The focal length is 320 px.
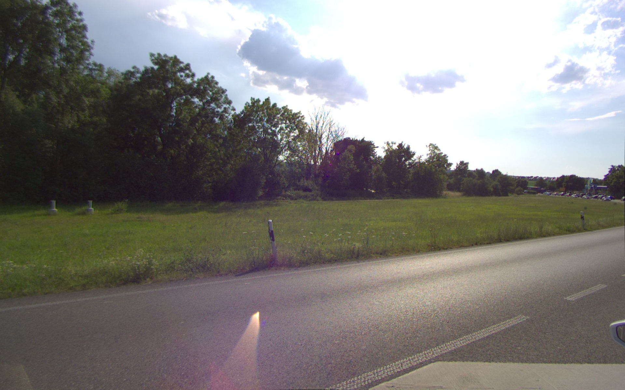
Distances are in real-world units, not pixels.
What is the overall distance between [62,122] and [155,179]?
9.51m

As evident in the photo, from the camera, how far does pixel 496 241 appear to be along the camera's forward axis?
11.4 meters

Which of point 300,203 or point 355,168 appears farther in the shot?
point 355,168

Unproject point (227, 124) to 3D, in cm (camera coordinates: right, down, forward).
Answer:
(-1094, -878, 4025)

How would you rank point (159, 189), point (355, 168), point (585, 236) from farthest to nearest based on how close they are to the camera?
1. point (355, 168)
2. point (159, 189)
3. point (585, 236)

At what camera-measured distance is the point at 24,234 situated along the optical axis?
1217 cm

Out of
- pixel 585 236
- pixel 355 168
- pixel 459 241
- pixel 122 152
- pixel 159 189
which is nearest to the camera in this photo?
pixel 459 241

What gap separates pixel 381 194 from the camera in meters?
62.3

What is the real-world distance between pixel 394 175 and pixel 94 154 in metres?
61.6

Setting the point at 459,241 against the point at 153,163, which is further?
the point at 153,163

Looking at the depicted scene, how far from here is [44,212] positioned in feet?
64.1

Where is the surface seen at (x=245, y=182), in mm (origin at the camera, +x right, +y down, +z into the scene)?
(-8501, -1740, 39167)

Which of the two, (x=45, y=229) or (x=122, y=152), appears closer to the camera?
(x=45, y=229)

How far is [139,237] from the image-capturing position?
449 inches

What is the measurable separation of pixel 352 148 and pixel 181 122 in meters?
40.9

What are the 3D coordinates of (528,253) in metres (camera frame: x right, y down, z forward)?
(5.88, 1.50, 8.82)

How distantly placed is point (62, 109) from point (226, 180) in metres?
18.8

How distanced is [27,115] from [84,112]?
1071 centimetres

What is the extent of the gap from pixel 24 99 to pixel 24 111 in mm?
6265

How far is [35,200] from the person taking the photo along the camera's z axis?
26.2 meters

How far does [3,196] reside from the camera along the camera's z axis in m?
25.2

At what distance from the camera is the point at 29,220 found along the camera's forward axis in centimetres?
1633

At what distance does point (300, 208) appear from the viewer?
91.6 feet
